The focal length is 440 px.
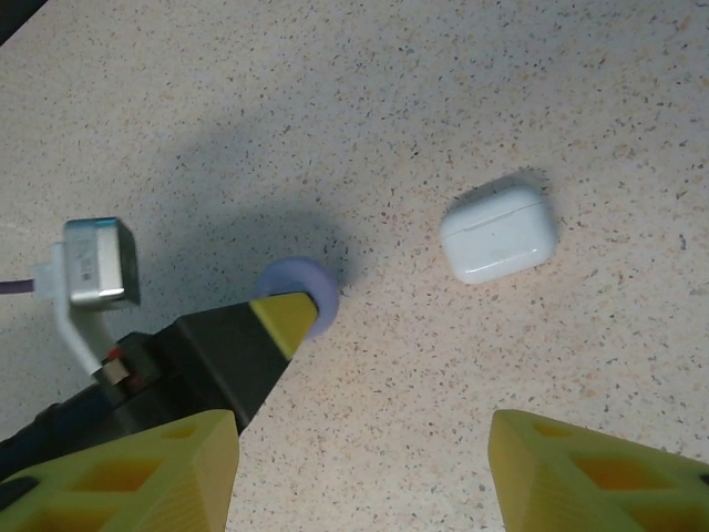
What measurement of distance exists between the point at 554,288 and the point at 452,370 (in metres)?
0.074

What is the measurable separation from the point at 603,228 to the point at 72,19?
0.527m

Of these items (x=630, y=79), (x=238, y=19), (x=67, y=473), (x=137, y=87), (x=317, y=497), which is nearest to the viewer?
(x=67, y=473)

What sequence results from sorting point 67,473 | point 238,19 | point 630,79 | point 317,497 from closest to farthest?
point 67,473 < point 630,79 < point 317,497 < point 238,19

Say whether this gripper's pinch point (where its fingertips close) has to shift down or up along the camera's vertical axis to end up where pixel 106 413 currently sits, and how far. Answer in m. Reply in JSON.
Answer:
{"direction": "down", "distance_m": 0.024}

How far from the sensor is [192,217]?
0.353 metres

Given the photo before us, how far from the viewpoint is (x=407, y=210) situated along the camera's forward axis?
276mm

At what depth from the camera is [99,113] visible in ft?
1.356

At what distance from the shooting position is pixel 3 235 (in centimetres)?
46.8

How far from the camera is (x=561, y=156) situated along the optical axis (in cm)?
24.0

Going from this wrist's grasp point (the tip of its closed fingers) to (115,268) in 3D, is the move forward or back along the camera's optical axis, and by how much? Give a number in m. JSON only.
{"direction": "forward", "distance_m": 0.103}

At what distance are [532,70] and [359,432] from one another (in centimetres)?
24.4

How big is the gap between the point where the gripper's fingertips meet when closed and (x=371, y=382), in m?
0.189

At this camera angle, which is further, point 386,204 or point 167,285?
point 167,285

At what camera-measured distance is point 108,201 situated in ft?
1.309

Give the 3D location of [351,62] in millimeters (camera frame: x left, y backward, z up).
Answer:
(3, -300, 144)

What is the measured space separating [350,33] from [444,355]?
22.8 cm

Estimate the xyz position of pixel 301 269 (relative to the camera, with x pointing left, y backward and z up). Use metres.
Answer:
(0.034, -0.273, 0.000)

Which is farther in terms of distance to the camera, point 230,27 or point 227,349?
point 230,27

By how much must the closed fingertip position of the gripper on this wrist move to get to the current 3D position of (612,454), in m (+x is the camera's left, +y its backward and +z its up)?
(-0.040, 0.023, 0.005)

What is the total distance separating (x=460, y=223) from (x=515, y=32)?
12.1 centimetres

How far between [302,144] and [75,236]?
0.165 metres

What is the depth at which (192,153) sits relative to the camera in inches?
14.10

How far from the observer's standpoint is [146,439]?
7.6 cm

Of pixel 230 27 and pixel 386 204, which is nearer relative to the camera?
pixel 386 204

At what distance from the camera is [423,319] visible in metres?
0.267

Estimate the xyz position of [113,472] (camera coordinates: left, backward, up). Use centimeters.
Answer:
(4.1, -7.2, -3.4)
